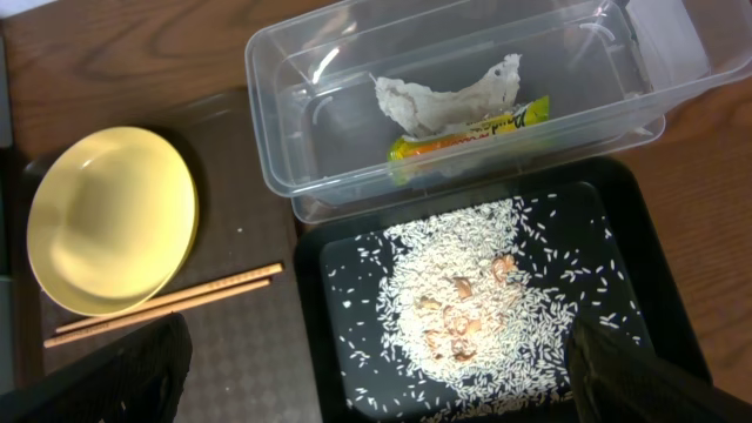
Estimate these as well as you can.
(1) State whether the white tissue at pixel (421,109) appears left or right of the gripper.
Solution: right
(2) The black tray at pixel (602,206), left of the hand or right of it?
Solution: right
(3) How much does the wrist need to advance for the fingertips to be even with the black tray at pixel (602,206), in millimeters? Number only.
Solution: 222
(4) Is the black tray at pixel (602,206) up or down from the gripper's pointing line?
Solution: down
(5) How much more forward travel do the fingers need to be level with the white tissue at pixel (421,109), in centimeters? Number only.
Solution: 26.6
